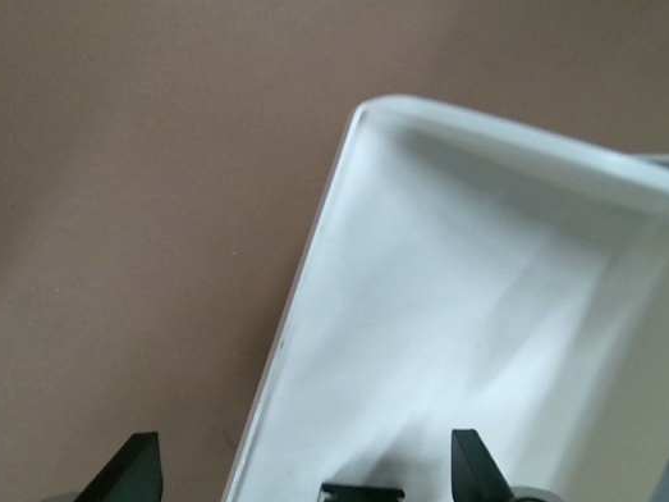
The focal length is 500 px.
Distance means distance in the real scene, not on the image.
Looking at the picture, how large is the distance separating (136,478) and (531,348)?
0.137m

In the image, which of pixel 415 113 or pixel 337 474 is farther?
pixel 337 474

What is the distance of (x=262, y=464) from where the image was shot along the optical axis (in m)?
0.169

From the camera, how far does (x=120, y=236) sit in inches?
14.00

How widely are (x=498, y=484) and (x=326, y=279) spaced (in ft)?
0.249

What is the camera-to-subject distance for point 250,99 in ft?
1.154

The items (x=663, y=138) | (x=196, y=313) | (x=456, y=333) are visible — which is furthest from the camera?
(x=663, y=138)

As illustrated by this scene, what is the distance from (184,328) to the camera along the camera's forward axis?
1.236 ft

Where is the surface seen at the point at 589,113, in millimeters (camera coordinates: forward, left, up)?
(393, -204, 110)

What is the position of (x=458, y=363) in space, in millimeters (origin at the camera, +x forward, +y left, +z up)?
(176, -44, -40)

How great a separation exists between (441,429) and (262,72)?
0.887 feet

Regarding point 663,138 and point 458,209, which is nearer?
point 458,209

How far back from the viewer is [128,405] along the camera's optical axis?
0.383m

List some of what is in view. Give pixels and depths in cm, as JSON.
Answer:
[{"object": "drawer floor", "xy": [476, 282], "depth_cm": 17.1}]

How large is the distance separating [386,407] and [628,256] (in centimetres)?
10.4

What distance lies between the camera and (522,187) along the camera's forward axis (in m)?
0.167

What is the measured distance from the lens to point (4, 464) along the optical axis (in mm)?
378

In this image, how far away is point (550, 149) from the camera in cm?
14.3
